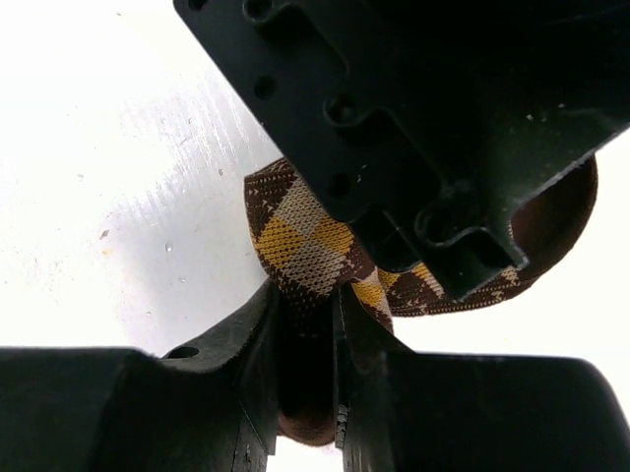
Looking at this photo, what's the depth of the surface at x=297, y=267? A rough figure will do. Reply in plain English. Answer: The image puts the surface at x=297, y=267 at a depth of 5 inches.
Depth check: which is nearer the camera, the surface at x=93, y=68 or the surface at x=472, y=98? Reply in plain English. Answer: Comparing how far the surface at x=93, y=68 and the surface at x=472, y=98 are from the camera, the nearer is the surface at x=472, y=98.
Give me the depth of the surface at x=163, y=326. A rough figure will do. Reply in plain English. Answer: The distance between the lens and the surface at x=163, y=326 is 6 inches.
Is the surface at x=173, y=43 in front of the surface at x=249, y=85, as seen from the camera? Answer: no
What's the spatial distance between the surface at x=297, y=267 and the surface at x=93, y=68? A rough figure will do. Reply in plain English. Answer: The estimated distance from the surface at x=93, y=68 to the surface at x=297, y=267 is 4 inches.
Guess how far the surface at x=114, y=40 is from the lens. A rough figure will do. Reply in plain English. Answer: The range from the camera to the surface at x=114, y=40 is 5 inches.
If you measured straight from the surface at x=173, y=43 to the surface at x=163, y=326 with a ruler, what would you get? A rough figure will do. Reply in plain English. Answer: The estimated distance from the surface at x=163, y=326 to the surface at x=173, y=43 is 4 inches.
